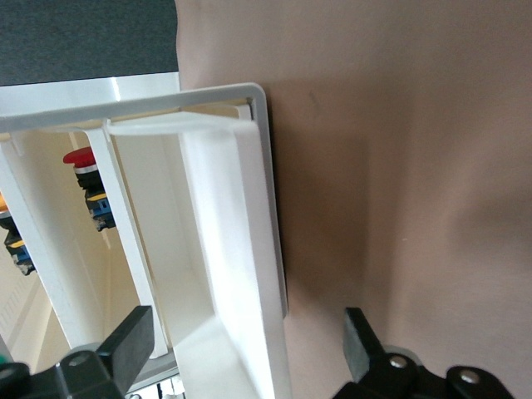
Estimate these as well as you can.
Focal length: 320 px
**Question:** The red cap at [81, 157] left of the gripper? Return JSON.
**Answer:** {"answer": true}

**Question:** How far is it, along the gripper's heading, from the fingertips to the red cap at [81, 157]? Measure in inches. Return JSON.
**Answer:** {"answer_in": 5.2}

